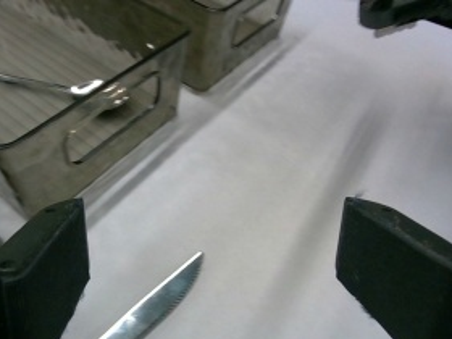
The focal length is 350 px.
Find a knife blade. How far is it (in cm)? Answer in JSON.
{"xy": [144, 317], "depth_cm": 19.9}
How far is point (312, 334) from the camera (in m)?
0.205
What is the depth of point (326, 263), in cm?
23.2
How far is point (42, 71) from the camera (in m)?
0.311
